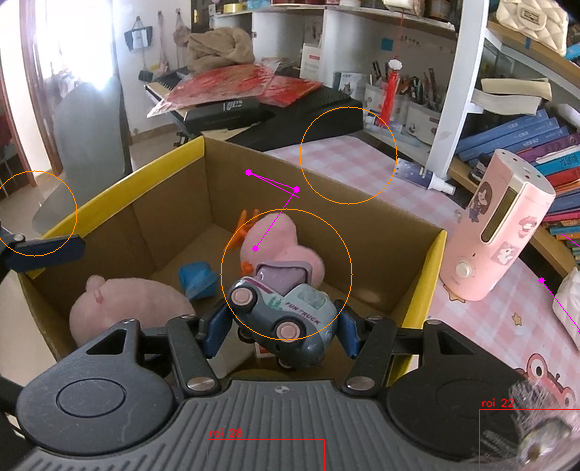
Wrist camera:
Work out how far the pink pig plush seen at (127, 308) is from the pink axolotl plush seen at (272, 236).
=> around 12.7cm
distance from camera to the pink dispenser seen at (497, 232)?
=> around 19.8cm
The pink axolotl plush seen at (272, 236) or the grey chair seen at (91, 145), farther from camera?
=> the grey chair
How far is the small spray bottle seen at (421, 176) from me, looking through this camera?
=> around 41.5cm
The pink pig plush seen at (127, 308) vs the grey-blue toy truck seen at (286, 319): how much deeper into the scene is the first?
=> around 3.4cm
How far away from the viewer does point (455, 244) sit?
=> around 26.1cm
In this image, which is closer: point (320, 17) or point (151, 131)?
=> point (320, 17)
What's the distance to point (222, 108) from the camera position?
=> around 50.7cm
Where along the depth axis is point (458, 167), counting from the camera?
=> around 42.2cm
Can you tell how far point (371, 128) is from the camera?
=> around 58.5cm
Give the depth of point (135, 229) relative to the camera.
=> around 22.5cm
